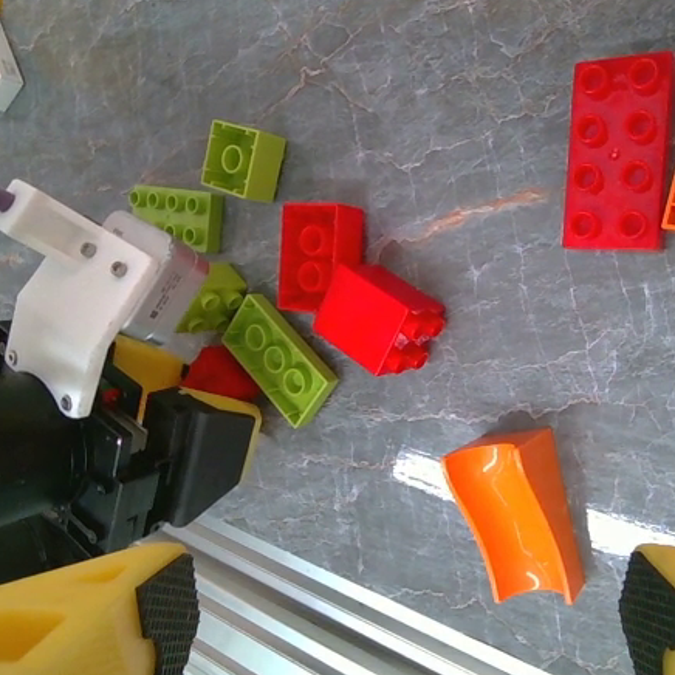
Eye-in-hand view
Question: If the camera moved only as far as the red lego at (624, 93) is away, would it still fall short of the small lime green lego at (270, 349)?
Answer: Yes.

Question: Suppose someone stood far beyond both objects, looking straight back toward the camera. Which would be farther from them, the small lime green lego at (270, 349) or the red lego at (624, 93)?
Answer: The red lego.

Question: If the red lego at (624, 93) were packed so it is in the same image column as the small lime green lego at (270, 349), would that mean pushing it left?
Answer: Yes.

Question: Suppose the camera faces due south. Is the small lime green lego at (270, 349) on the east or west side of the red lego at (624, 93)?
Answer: East.

